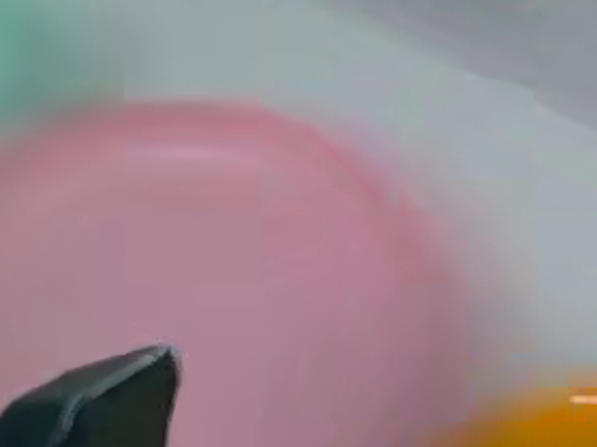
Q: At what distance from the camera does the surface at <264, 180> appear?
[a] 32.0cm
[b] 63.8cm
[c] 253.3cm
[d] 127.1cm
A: [a]
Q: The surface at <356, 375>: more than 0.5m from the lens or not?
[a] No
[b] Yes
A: [a]
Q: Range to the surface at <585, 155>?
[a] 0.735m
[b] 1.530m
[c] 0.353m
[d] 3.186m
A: [c]
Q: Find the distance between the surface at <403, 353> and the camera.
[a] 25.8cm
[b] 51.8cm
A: [a]
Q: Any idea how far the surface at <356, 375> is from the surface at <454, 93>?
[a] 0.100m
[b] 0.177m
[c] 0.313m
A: [b]
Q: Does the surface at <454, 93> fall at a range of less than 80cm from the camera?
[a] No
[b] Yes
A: [b]
